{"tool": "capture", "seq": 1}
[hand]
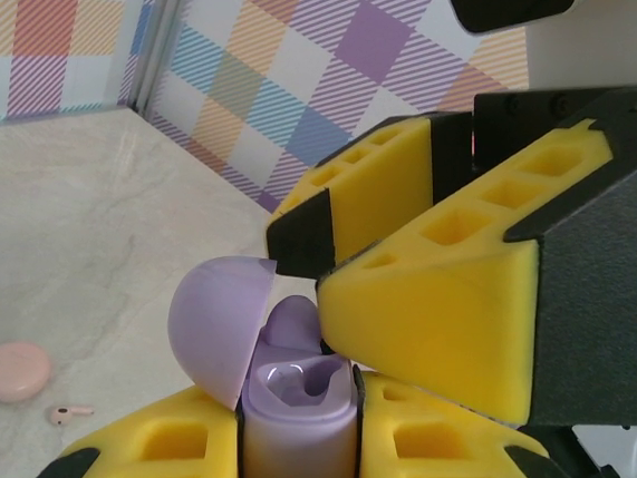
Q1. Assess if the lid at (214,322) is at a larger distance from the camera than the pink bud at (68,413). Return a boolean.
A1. false

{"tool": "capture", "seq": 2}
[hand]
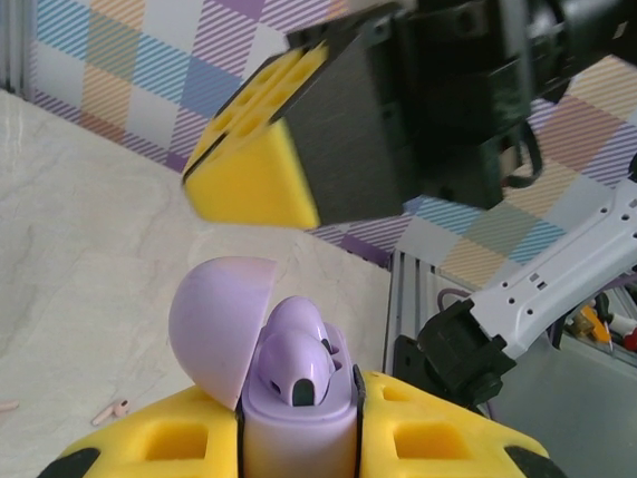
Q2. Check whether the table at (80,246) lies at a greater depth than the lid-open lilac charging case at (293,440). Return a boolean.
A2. true

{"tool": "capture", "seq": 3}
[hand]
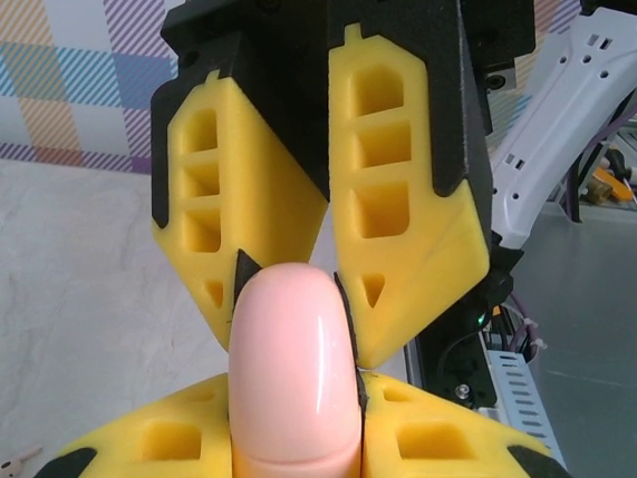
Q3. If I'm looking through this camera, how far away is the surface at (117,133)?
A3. 72.4 cm

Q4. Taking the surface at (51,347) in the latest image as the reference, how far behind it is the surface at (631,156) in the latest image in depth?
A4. 44.3 cm

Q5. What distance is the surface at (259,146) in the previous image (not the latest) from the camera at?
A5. 11.8 cm

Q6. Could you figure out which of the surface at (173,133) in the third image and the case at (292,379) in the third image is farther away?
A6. the surface at (173,133) in the third image

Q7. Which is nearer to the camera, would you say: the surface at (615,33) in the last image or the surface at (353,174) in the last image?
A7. the surface at (353,174) in the last image

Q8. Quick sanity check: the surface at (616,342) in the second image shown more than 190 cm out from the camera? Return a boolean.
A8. false

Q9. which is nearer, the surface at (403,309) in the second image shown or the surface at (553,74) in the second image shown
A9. the surface at (553,74) in the second image shown

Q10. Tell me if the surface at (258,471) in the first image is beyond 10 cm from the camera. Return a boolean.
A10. false

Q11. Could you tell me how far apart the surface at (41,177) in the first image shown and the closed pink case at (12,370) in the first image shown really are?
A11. 28.8 cm

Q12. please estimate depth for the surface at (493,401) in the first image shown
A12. 7.5 cm

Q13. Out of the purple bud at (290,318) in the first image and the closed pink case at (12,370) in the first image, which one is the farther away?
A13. the closed pink case

